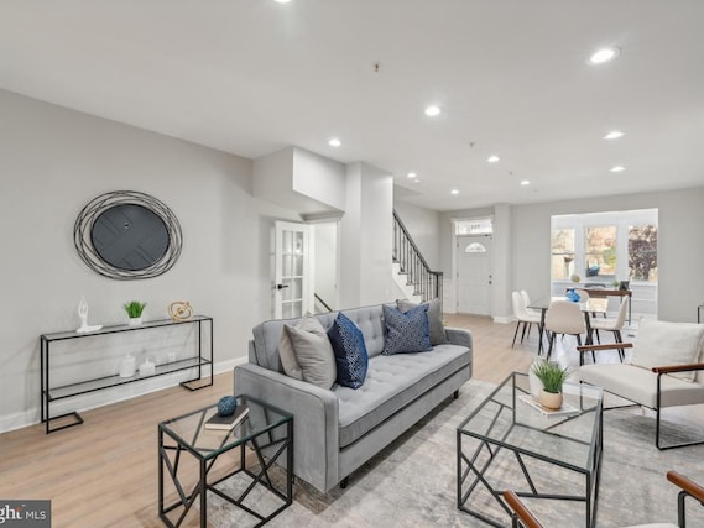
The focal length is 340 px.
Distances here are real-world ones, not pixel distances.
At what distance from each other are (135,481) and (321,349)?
1.38 meters

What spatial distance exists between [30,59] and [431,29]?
274cm

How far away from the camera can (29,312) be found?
296 cm

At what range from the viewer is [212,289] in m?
4.19

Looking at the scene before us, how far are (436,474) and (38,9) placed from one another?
358 centimetres

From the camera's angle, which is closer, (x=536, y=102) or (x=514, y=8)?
(x=514, y=8)

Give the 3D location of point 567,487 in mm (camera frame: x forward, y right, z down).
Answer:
(2002, 1281, 1331)

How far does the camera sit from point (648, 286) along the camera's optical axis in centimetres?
750

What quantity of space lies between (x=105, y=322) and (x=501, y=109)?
4.25 metres

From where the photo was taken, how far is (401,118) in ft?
10.9

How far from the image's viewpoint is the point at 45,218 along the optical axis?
3041mm

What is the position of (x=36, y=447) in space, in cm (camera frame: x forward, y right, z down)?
(260, -232, 135)

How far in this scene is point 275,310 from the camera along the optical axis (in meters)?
4.82

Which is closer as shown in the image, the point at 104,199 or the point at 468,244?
the point at 104,199

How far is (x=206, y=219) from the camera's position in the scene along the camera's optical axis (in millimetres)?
4129

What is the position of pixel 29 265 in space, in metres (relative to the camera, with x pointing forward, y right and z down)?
(2.96, -2.71, 0.01)

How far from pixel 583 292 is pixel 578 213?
207 cm

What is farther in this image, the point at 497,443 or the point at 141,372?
the point at 141,372

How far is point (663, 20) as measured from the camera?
1.91 meters

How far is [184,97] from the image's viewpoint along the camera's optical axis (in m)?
2.94

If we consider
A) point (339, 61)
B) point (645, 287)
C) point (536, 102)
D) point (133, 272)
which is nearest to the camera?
point (339, 61)

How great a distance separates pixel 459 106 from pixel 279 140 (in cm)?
198

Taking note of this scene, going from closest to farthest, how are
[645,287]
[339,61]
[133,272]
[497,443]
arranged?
[497,443] → [339,61] → [133,272] → [645,287]
